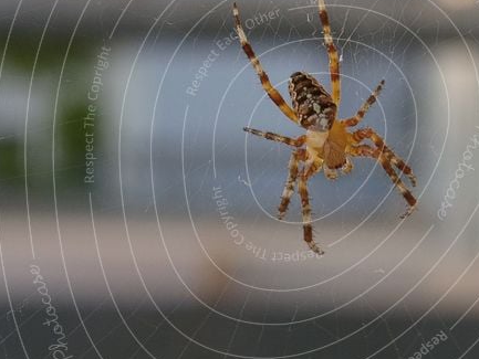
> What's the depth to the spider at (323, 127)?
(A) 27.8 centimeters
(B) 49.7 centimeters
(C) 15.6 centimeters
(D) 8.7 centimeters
C
